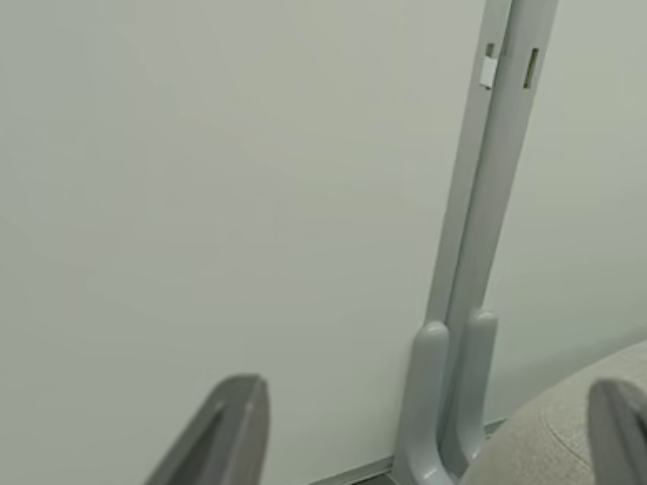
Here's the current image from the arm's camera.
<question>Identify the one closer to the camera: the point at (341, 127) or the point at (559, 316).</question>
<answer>point at (341, 127)</answer>
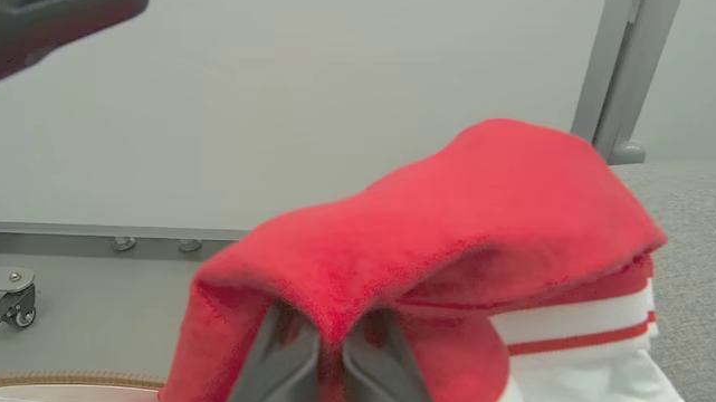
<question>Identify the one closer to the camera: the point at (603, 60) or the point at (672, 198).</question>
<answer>point at (672, 198)</answer>
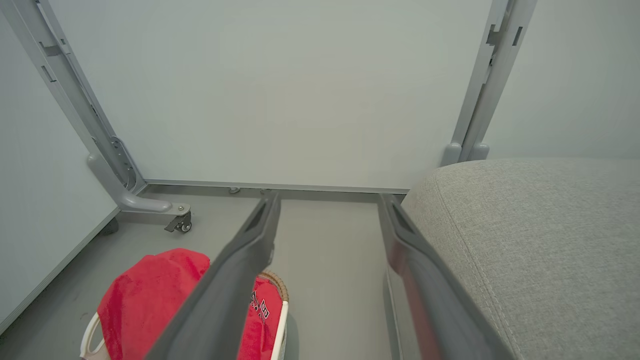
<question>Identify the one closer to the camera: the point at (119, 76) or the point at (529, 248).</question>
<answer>point at (529, 248)</answer>
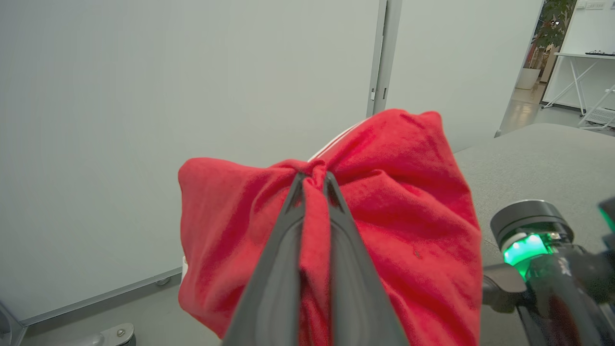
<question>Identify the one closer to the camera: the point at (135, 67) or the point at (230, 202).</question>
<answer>point at (230, 202)</answer>
